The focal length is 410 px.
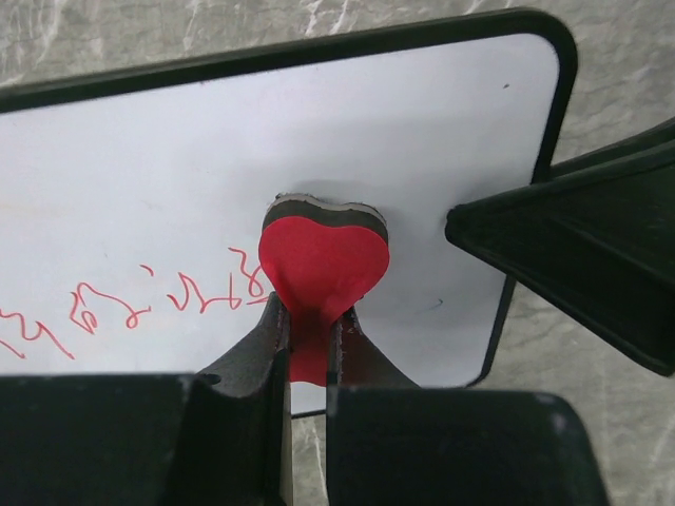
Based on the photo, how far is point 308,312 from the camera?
0.125 metres

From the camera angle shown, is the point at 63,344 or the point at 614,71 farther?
the point at 614,71

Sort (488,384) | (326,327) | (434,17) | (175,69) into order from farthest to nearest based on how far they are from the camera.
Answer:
(488,384) > (434,17) > (326,327) > (175,69)

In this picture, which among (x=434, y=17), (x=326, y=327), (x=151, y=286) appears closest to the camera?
(x=326, y=327)

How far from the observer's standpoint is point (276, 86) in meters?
0.108

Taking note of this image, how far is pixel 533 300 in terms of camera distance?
0.277m

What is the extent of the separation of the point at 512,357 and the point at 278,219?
231mm

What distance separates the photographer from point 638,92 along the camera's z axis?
26.2cm

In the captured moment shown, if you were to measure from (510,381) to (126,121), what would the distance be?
0.913ft

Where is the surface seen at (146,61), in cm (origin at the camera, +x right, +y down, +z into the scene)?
(-11.5, -11.7, 24.7)

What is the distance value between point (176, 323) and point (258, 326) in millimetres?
73

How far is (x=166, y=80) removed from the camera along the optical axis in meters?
0.103

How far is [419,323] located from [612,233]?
9.4 cm

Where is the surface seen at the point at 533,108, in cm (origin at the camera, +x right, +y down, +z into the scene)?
(6.0, -4.5, 12.5)

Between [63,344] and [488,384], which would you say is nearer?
[63,344]

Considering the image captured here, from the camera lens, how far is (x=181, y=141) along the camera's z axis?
114 millimetres

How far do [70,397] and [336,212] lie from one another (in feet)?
0.312

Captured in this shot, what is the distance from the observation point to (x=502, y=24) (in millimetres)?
106

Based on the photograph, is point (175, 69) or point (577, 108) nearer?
point (175, 69)

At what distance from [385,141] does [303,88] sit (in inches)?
1.21

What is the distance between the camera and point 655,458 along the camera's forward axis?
0.298 meters

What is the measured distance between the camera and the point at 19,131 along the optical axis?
10.7cm

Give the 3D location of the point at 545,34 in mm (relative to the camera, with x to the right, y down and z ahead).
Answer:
(56, -59, 109)
